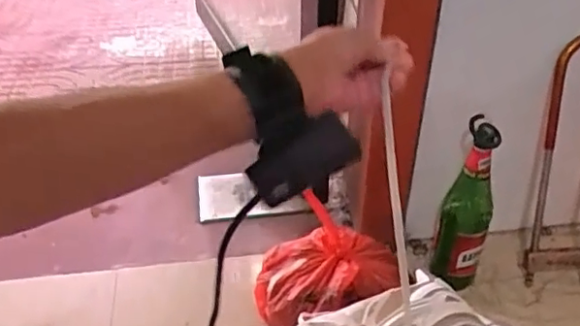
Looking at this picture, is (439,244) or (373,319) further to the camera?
(439,244)

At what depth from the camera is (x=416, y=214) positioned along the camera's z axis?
0.999m

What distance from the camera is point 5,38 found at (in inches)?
58.66

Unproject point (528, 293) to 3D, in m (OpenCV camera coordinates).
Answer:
(0.375, 0.205, 0.941)

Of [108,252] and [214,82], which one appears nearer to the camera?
[214,82]

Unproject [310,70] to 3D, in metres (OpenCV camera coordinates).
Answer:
(0.016, -0.072, 0.462)

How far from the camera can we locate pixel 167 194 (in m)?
1.064

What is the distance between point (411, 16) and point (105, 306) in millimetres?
650

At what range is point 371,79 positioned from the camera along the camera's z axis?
1.605 feet

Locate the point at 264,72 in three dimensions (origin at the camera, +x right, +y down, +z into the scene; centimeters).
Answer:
(-1.6, -5.7, 37.6)

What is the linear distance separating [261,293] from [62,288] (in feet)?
1.003

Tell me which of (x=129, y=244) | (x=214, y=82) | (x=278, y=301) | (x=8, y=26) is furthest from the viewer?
(x=8, y=26)

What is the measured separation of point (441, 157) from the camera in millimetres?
968

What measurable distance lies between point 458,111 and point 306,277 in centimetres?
35.3

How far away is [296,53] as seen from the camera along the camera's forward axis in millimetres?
436

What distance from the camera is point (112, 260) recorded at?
1.010m

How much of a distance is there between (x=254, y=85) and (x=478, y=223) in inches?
22.80

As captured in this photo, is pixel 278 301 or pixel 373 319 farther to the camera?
pixel 278 301

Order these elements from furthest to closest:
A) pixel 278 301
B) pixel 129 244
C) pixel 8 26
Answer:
pixel 8 26
pixel 129 244
pixel 278 301

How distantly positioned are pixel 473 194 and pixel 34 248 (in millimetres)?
702

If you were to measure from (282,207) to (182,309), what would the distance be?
10.35 inches

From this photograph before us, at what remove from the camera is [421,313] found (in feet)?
1.948

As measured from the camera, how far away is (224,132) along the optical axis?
35.7cm
